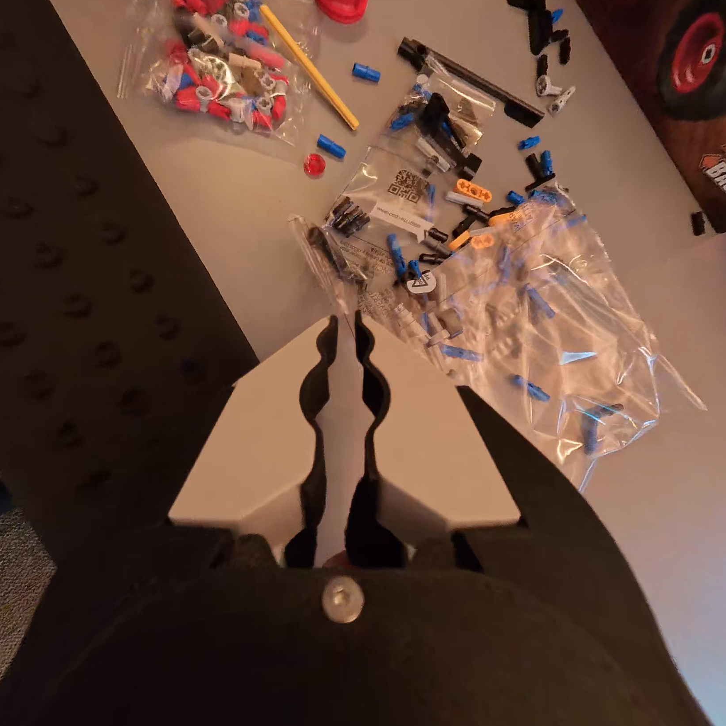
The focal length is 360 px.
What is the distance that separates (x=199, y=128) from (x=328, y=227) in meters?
0.08

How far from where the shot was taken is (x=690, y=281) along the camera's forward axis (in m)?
0.26

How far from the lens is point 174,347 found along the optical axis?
0.462ft

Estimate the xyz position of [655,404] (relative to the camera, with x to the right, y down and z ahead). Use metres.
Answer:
(0.186, 0.025, 0.239)

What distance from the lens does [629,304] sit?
0.24 m

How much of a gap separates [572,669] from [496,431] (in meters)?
0.04

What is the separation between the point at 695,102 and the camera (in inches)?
9.33

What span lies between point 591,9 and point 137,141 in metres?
0.31

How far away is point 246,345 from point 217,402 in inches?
3.03

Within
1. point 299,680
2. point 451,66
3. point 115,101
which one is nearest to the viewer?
point 299,680

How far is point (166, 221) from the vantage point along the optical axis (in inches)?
5.89

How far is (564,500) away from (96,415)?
15.1 cm

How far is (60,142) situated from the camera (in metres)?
0.13

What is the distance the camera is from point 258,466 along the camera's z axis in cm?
7.2

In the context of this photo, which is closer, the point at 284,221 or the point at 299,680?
the point at 299,680

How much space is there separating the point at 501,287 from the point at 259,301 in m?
0.14

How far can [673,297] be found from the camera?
0.25m

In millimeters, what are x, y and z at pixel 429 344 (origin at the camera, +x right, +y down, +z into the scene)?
(35, -10, 192)

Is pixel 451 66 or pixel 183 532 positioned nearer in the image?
pixel 183 532

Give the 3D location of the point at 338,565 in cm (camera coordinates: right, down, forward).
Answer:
(-1.3, 9.5, 17.2)

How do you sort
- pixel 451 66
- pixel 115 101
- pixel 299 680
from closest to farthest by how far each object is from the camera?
pixel 299 680 → pixel 115 101 → pixel 451 66

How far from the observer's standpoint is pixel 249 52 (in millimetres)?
172
